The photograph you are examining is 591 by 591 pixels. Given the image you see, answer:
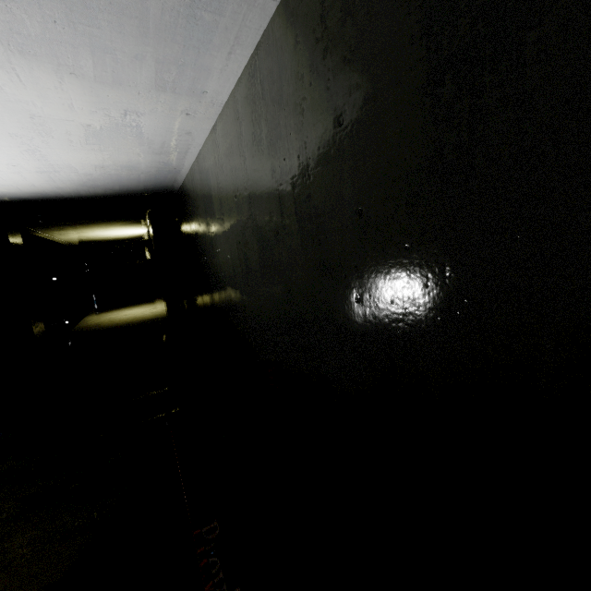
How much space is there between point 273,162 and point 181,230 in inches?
210

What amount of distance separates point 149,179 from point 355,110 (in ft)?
16.9

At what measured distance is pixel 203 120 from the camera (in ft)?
11.1

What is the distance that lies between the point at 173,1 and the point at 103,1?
15.6 inches

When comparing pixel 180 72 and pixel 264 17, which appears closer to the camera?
pixel 264 17

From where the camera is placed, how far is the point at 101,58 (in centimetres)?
222

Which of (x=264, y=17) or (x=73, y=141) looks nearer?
(x=264, y=17)

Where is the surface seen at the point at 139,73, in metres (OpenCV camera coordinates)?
(-1.29, -1.83, 2.44)

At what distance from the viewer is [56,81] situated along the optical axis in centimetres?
242

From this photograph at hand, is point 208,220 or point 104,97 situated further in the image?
point 208,220

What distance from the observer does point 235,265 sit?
12.1 ft

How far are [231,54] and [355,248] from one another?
1.98m

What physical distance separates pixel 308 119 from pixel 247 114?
107 centimetres

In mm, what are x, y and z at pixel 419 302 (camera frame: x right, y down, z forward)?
(561, 31, 1335)

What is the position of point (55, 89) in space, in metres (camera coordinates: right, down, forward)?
(-2.04, -1.76, 2.51)

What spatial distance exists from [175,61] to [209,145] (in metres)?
1.45

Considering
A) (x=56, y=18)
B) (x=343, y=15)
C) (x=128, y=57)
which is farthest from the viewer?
(x=128, y=57)

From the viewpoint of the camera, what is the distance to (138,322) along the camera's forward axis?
10.5 metres

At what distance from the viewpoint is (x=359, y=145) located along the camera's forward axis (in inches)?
58.6

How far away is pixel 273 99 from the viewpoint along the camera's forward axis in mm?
2152

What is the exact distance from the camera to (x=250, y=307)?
347cm

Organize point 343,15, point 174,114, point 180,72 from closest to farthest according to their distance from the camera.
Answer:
point 343,15 < point 180,72 < point 174,114

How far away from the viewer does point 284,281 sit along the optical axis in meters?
2.53
